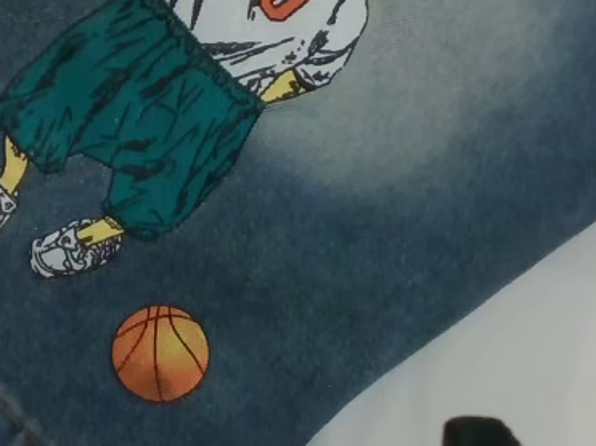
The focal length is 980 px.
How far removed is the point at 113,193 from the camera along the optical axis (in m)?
0.284

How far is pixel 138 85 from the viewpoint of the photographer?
284mm

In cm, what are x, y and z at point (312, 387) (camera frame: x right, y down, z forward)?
(0.4, 5.0, 29.3)

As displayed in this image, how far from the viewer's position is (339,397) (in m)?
0.296

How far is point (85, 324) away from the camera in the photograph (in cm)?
28.1

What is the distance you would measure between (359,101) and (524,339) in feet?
0.311

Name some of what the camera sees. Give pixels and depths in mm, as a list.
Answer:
- printed leg [158, 182]: 285 mm

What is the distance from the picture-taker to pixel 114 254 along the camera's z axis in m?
0.283

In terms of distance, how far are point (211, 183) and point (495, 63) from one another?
0.324ft

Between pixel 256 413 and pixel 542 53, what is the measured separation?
0.145 meters

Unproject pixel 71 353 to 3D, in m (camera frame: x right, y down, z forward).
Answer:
(-0.065, 0.038, 0.280)

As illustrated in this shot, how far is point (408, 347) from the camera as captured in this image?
0.991 feet

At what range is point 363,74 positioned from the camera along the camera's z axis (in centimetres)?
30.1

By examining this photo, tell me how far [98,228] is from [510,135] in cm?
13.1

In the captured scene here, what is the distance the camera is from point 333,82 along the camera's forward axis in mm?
298
